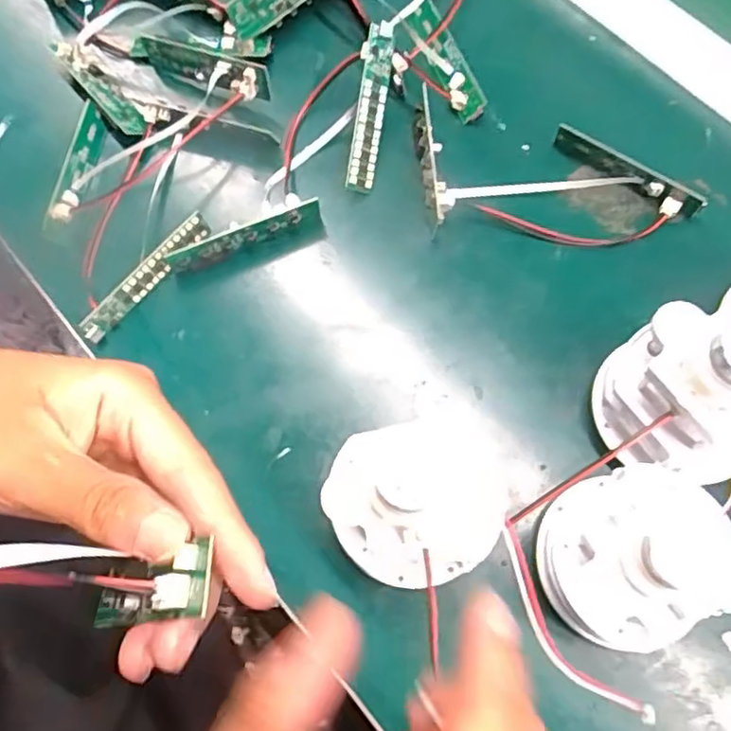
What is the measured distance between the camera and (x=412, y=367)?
1.071 feet

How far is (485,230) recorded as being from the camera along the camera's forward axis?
0.344m

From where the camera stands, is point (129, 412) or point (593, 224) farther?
point (593, 224)

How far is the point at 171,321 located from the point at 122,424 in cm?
14.3

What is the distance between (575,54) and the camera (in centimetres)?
39.1

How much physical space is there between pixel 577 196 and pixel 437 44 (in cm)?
11.8

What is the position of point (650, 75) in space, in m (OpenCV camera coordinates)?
(0.157, -0.160, 0.360)

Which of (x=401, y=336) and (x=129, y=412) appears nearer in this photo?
(x=129, y=412)

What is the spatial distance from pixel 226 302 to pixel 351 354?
0.245 feet

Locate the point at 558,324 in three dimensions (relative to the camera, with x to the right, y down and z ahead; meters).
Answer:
(0.096, -0.021, 0.326)

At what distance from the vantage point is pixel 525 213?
0.345 m

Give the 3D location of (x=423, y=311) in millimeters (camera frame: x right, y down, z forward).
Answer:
(30, -28, 332)

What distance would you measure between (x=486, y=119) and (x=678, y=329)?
17.3cm

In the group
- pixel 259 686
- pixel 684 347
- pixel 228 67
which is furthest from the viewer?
pixel 228 67

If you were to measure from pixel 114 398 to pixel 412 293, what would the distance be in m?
0.170

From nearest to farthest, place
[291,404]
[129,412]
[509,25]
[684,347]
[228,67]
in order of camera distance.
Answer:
[129,412] → [684,347] → [291,404] → [228,67] → [509,25]

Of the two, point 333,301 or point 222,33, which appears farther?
point 222,33

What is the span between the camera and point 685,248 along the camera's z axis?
33.4cm

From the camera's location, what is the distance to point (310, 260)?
35.0 centimetres

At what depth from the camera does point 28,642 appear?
0.936 ft

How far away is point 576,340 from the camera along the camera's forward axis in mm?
321

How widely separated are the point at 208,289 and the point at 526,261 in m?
0.168

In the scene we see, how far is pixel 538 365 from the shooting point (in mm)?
322
